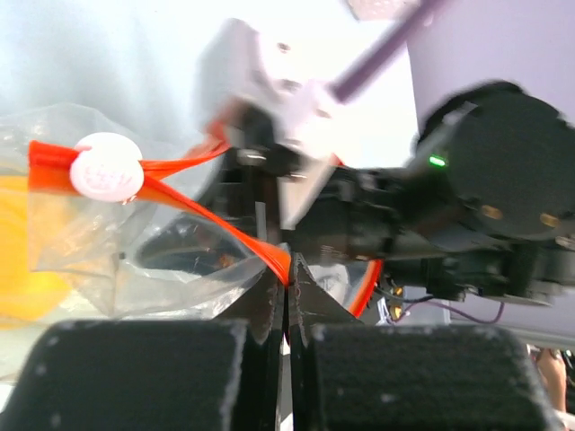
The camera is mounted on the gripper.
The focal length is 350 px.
Quick one: depth of the point at <78, 293>?
A: 89.2 cm
B: 22.5 cm
C: 44.8 cm
D: 11.3 cm
Answer: B
Which is nearest the camera out of the point at <466, 79> and the point at <173, 277>?
A: the point at <466, 79>
B: the point at <173, 277>
Answer: B
Report the point-to-point distance between the point at <88, 257> and the point at <173, 277>.
A: 3.4 cm
B: 1.9 cm
C: 5.9 cm
Answer: C
How far do you reckon the point at <78, 293> is from the point at <457, 197>?
A: 55.6 cm
B: 35.6 cm
C: 22.8 cm
Answer: C
depth check: the point at <267, 105> vs the point at <66, 288>, which is farther
A: the point at <267, 105>
B: the point at <66, 288>
Answer: B
distance camera the point at <88, 257>
A: 22.3 cm
B: 107.6 cm
C: 49.0 cm
Answer: A
Depth reading at the point at <457, 197>?
A: 27.4 cm
B: 55.1 cm
C: 13.6 cm
D: 6.8 cm
Answer: C
Give the 3D distance separating the point at <466, 79> and the point at <267, 105>.
A: 34.9 cm
B: 75.2 cm
Answer: B
